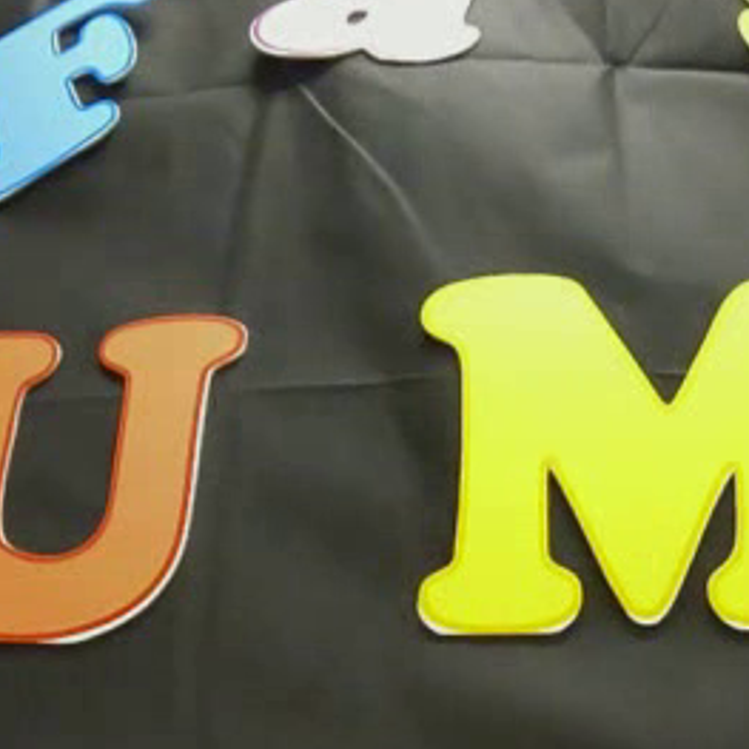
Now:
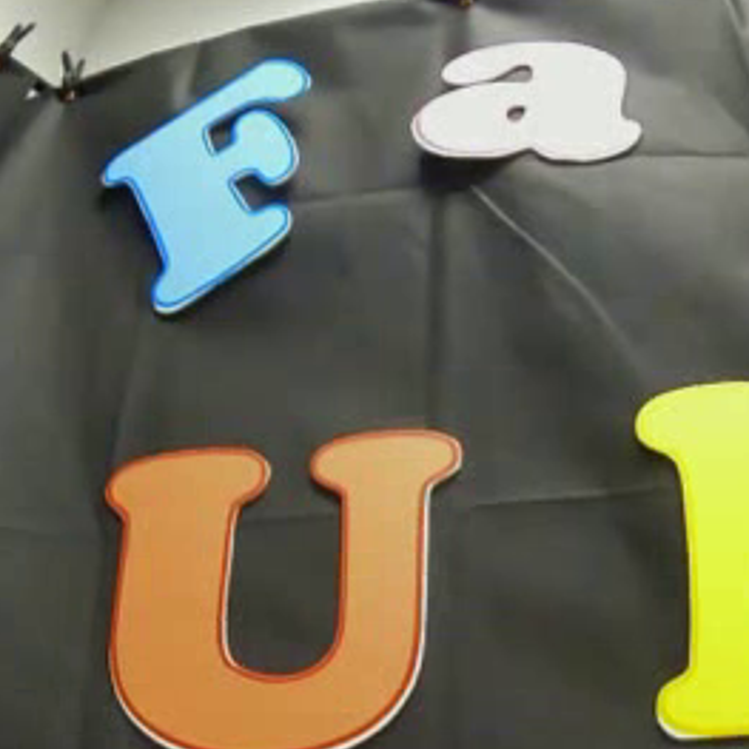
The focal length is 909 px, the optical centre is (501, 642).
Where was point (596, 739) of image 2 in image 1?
[357, 630]
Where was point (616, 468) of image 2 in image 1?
[399, 356]
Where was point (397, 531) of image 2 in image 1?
[174, 413]
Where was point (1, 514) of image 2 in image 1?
out of view
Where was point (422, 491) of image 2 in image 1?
[203, 374]
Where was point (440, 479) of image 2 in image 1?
[221, 363]
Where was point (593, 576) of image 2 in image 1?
[367, 464]
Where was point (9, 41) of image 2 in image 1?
out of view
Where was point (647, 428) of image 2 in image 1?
[432, 316]
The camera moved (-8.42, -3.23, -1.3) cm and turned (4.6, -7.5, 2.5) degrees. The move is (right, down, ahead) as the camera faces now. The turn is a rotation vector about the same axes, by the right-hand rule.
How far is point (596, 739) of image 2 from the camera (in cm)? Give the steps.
In image 1: (357, 630)
Lens distortion: too large to triangulate
Estimated depth ≈ 61.0 cm
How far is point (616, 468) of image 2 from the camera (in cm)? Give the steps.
In image 1: (399, 356)
Lens distortion: too large to triangulate
Estimated depth ≈ 64.8 cm
